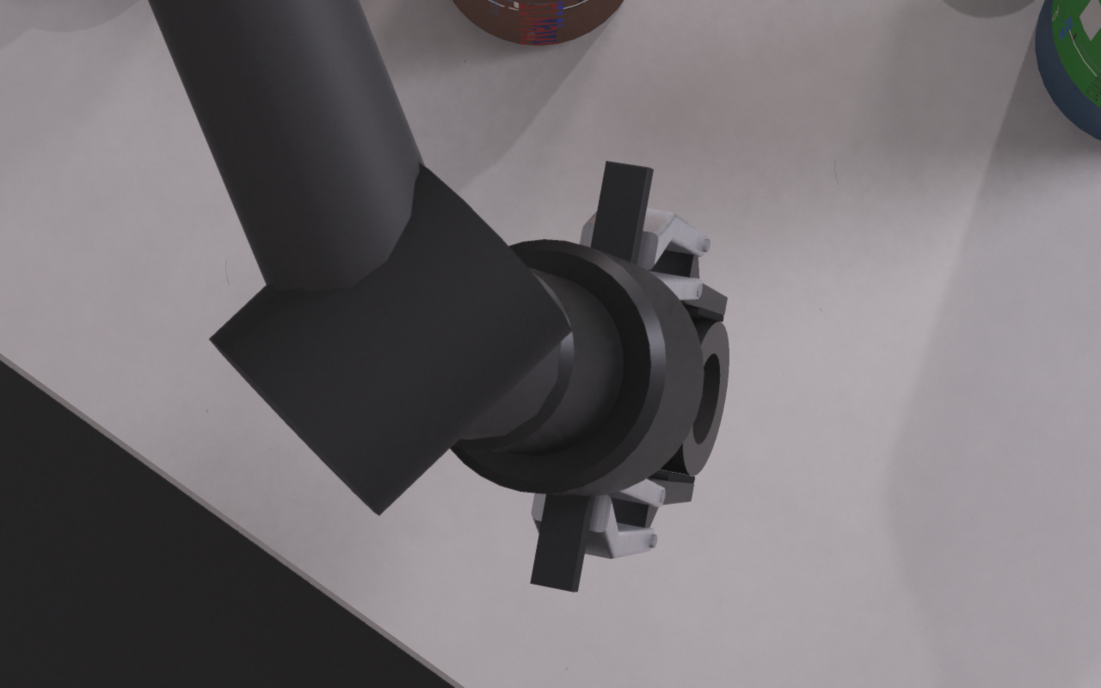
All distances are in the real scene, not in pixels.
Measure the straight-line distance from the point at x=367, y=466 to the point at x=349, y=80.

9.4 centimeters.

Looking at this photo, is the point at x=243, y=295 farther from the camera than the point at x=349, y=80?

Yes.

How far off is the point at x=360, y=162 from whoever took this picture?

70.4 centimeters.

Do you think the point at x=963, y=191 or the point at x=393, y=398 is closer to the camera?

The point at x=393, y=398.

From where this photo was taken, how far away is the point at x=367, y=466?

70.9 centimeters.

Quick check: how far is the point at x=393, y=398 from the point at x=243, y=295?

48.9 centimeters.

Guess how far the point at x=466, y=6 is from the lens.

117.9 centimeters.

